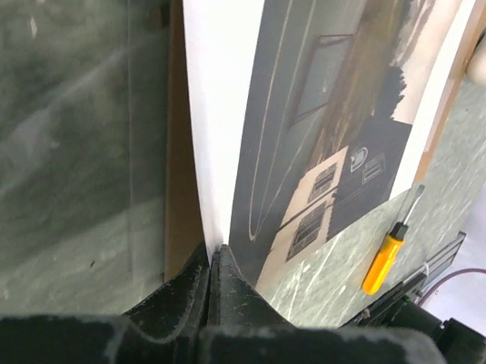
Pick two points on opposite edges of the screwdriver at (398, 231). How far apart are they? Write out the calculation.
Real span ~ 13.0 cm
Edge pixels: (367, 292), (422, 185)
Apparent span = sqrt((422 - 367)**2 + (292 - 185)**2) = 120 px
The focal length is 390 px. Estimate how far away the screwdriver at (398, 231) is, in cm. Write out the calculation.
Depth = focal length * real span / apparent span = 390 * 13.0 / 120 = 42.2 cm
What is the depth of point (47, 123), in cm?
12.2
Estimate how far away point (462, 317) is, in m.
0.784
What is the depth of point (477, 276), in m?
0.746
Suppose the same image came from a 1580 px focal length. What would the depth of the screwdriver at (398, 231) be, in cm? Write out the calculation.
Depth = focal length * real span / apparent span = 1580 * 13.0 / 120 = 171.2 cm
